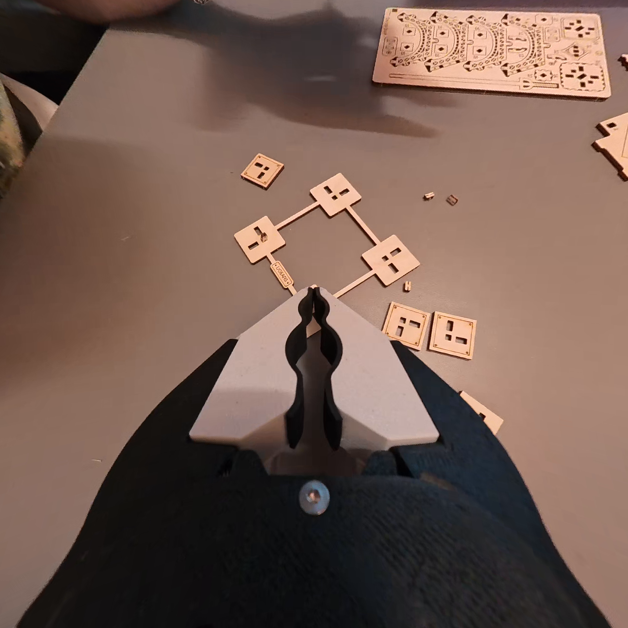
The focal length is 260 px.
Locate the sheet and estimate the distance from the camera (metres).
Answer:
(489, 51), 0.204 metres

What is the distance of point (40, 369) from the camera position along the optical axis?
0.156m

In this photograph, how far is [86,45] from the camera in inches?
11.08

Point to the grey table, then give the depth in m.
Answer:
[136, 237], 0.179 m

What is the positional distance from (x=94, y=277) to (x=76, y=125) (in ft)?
0.473

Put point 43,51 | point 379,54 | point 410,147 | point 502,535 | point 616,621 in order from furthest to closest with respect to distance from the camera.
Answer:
1. point 43,51
2. point 379,54
3. point 410,147
4. point 616,621
5. point 502,535

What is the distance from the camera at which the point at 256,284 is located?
163 millimetres

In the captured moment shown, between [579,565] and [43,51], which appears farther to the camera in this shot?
[43,51]

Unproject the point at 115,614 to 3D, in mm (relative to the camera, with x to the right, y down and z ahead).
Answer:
(-28, 43, 37)

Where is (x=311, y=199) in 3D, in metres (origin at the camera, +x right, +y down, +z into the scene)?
(-0.001, -0.078, 0.179)

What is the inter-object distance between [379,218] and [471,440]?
5.61 inches

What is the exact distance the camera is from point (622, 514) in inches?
4.65

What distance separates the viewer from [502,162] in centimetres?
17.7

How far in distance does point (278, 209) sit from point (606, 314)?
20.0cm

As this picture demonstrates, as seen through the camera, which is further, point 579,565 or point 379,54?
point 379,54

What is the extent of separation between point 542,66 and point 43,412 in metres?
0.404

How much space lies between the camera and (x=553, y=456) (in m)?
0.127

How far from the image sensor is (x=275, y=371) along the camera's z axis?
0.268 feet

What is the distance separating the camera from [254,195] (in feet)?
0.601
